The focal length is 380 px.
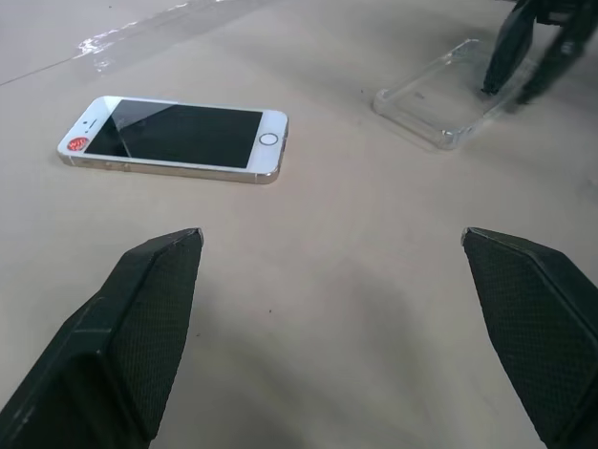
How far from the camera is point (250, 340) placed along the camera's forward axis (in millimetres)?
131

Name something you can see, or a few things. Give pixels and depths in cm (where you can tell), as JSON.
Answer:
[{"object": "phone", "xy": [174, 139], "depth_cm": 19.9}, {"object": "clear case", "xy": [451, 92]}]

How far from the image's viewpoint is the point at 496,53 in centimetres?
23.8

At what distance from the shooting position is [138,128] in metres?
0.205

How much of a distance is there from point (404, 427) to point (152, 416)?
0.266 ft

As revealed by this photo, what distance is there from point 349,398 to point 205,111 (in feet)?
0.561

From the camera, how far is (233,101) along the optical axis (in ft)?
0.758

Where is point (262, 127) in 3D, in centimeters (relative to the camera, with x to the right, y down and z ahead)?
(-2.1, -5.4, 20.9)

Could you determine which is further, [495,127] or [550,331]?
[495,127]

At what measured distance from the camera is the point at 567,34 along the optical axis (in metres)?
0.216

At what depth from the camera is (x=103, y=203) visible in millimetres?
173

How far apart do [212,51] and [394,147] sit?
0.155 meters

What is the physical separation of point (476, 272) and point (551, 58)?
8.00 inches

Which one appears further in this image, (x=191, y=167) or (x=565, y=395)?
(x=191, y=167)

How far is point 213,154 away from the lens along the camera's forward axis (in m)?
0.193

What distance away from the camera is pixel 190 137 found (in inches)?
7.93

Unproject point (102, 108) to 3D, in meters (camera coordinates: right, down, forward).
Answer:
(-0.114, -0.068, 0.215)

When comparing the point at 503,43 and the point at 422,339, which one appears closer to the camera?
the point at 422,339
